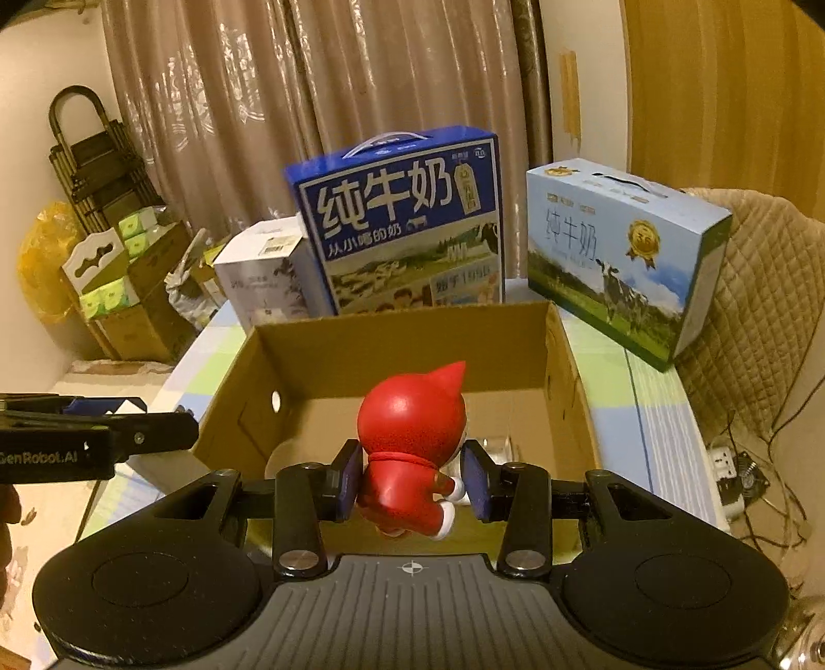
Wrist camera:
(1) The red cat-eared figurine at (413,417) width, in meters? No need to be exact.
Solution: 0.03m
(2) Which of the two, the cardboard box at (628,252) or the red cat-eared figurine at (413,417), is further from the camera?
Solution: The cardboard box
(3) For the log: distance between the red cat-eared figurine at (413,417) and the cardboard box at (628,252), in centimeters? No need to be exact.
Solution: 40cm
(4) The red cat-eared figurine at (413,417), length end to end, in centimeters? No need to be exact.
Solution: 5cm
